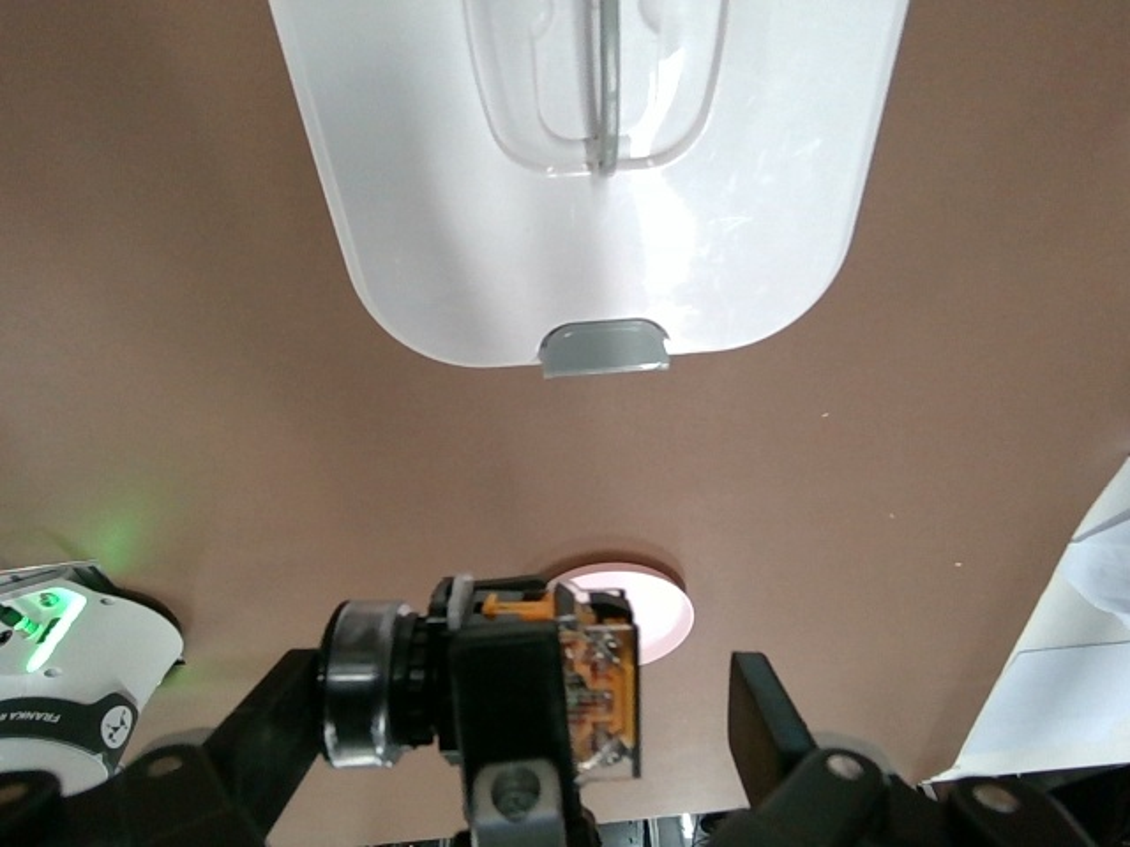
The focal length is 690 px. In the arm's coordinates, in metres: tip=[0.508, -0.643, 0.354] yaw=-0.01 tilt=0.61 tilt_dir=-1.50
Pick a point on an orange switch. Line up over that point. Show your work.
Orange switch: pixel (604, 678)
Spot straight below the gripper: (520, 286)
Offset right in the picture ≈ 0.018 m
Offset up in the picture ≈ 0.007 m (measured parallel to the ground, though from here the point appears below the landing spot)
Picture right, in the arm's axes = (cos(yaw), sin(yaw)) = (cos(-0.01), sin(-0.01)) = (1.000, -0.010)
Picture up, in the arm's axes = (-sin(yaw), cos(yaw)) = (0.010, 1.000)
Move = offset right · picture right + offset up · picture up = 0.018 · (1.000, -0.010) + 0.007 · (0.010, 1.000) = (0.018, 0.007) m
Target = tip + move = (0.508, -0.643) + (0.018, 0.007) = (0.526, -0.636) m
Length of the move = √(0.018² + 0.007²) = 0.019 m
Lined up before moving (within 0.02 m)? 0.019 < 0.02, so yes
